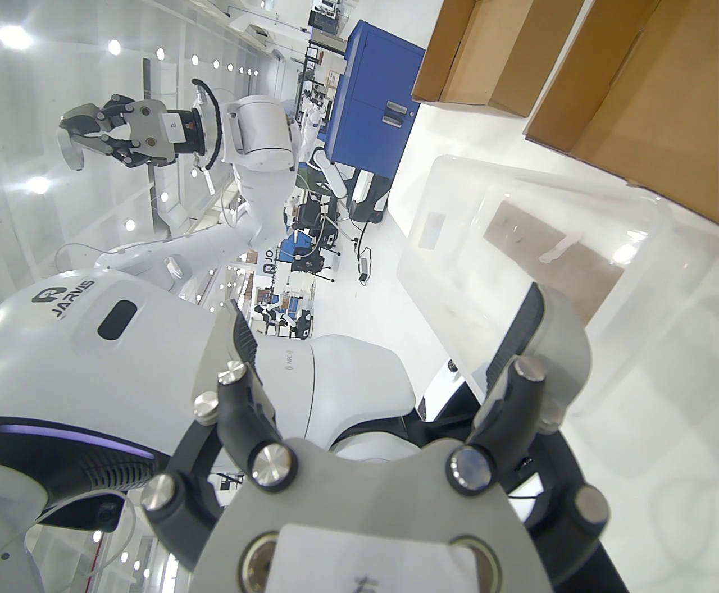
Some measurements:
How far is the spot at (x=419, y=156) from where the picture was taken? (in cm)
About 63.6 centimetres.
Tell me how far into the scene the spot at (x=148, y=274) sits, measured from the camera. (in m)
About 0.484 metres.
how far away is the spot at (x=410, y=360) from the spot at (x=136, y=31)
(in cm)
About 539.9 centimetres.
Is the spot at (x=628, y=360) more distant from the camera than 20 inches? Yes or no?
No.
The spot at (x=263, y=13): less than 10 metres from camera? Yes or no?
Yes.
